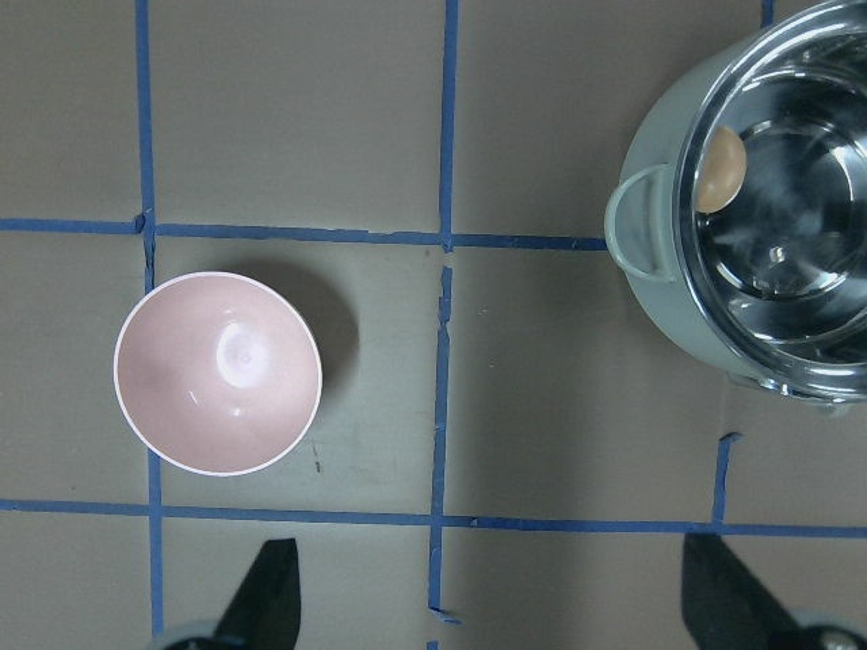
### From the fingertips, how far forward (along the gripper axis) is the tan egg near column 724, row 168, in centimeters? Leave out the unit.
27.7

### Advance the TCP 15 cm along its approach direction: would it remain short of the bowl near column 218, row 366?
Yes.

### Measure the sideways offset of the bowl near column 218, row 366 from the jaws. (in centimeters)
left 19.0

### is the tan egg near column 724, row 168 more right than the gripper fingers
Yes.

